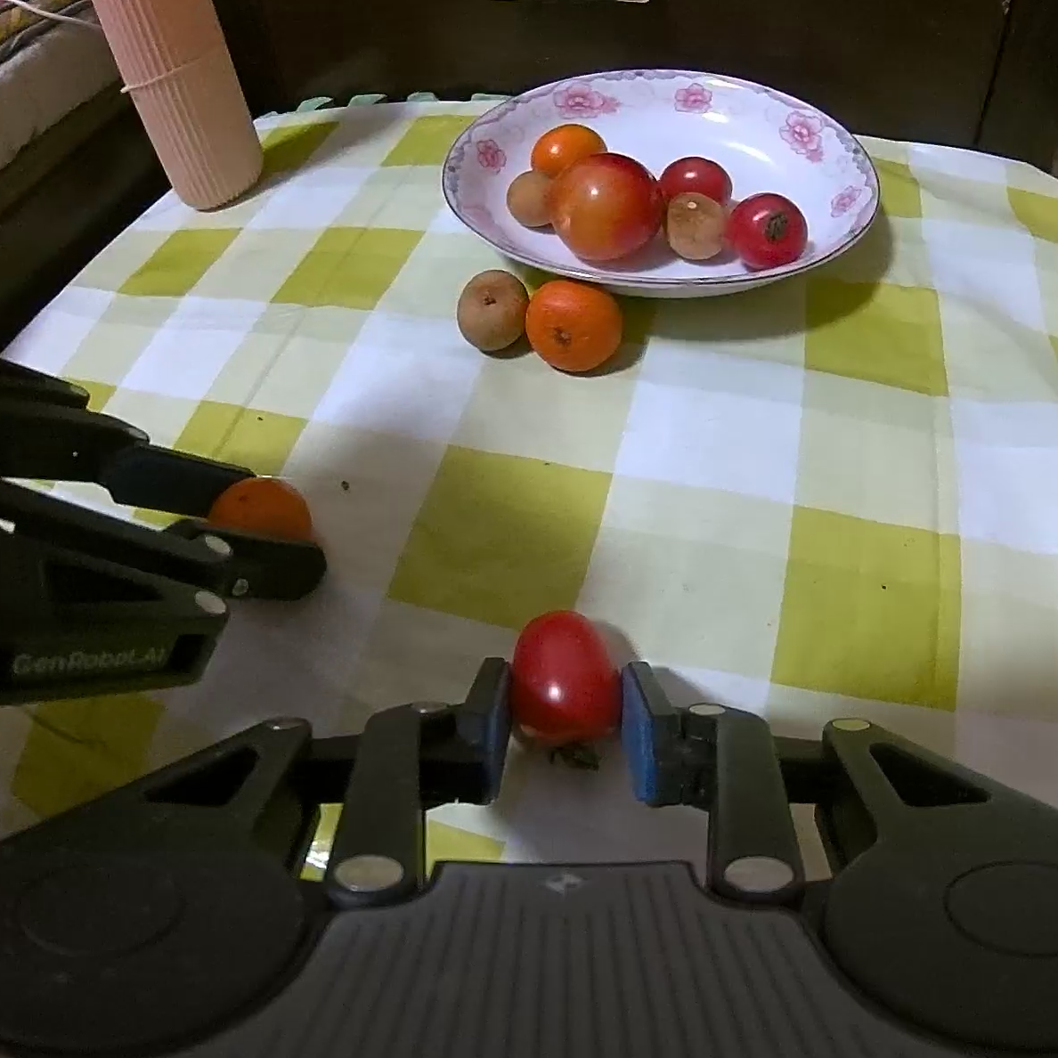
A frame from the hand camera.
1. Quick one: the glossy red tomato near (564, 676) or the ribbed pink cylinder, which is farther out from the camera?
The ribbed pink cylinder
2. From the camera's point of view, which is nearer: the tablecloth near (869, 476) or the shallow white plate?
The tablecloth
